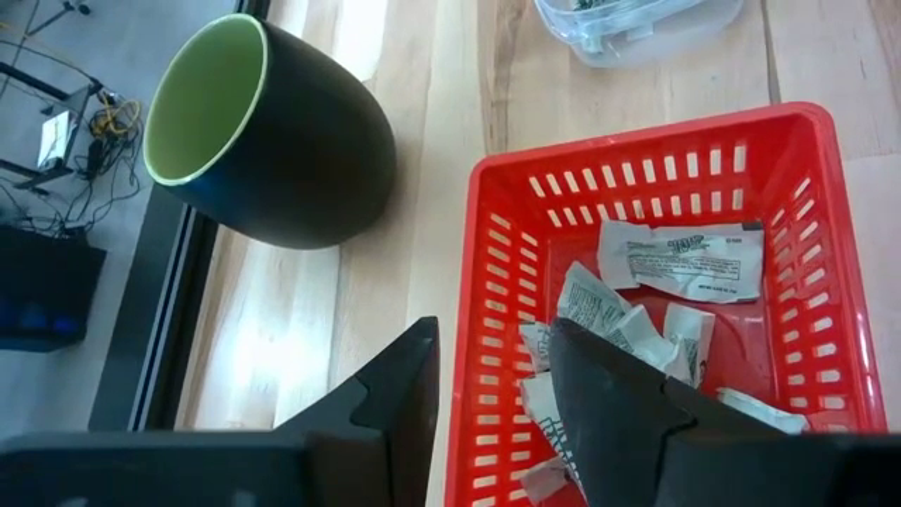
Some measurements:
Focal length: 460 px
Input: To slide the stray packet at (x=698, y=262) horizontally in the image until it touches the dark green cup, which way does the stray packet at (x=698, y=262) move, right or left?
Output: Left
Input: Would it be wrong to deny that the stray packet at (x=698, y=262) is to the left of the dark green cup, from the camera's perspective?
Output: No
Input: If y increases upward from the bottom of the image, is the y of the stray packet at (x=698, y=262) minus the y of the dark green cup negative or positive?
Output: Negative
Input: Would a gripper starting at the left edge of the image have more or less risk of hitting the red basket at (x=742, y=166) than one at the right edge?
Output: Less
